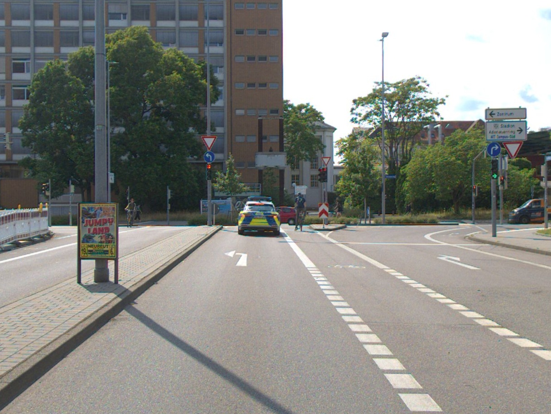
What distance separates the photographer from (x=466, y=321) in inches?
391

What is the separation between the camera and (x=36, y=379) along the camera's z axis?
239 inches

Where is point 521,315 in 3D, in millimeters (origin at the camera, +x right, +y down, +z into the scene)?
(3517, 1471, 10500)

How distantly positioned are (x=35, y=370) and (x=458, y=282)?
10.3 meters

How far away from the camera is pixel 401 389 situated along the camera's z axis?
623cm

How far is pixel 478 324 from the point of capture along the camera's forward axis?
31.8 feet

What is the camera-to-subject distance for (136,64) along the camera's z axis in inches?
3004

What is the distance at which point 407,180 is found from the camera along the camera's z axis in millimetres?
71739

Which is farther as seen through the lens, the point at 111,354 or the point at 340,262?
the point at 340,262

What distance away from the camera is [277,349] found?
781 cm

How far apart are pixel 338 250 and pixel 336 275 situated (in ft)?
24.4

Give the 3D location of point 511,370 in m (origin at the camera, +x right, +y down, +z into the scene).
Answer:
(2.26, 1.49, 7.03)

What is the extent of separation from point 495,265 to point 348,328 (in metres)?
10.7

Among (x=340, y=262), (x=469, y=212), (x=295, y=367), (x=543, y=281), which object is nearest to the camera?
(x=295, y=367)

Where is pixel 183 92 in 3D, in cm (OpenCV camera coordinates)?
(-998, -1179, 7879)

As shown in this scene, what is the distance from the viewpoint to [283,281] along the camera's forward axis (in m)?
14.3

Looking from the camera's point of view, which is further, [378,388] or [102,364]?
[102,364]

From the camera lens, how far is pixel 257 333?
8.63 metres

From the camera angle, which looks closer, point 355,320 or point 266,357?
point 266,357

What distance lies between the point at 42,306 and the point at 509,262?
1355 cm

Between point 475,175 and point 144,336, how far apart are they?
61520mm

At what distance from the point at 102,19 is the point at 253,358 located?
23.3ft

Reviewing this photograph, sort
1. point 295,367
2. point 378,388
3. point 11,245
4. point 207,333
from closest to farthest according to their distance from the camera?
point 378,388
point 295,367
point 207,333
point 11,245
